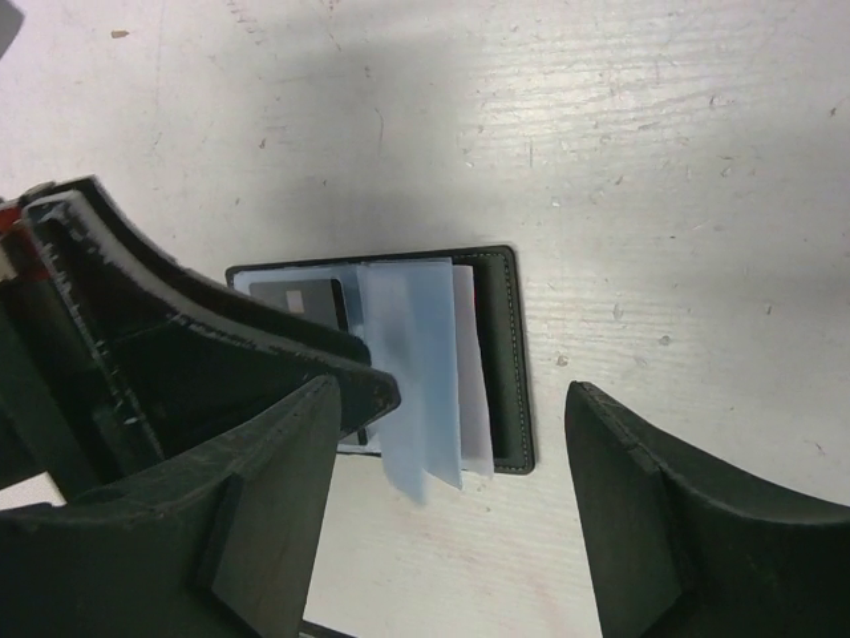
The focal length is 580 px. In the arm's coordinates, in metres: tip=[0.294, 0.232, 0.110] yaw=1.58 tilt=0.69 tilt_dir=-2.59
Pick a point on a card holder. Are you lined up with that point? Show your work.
Card holder: at (492, 259)
Where the gripper would land if lowered straight down: (550, 294)
Error right in the image ≈ -0.025 m
Error up in the image ≈ 0.013 m
Image right, in the arm's axes = (cos(yaw), sin(yaw)) = (cos(1.58), sin(1.58)) = (-0.009, 1.000)
Image up, in the arm's axes = (-sin(yaw), cos(yaw)) = (-1.000, -0.009)
Move = error right · image right + error up · image up = -0.025 · (-0.009, 1.000) + 0.013 · (-1.000, -0.009) = (-0.013, -0.025) m
Goal = tip + move = (0.294, 0.232) + (-0.013, -0.025) = (0.281, 0.207) m
Distance to move = √((-0.013)² + (-0.025)²) = 0.028 m
Lined up (within 0.02 m)? 0.028 ≥ 0.02, so no
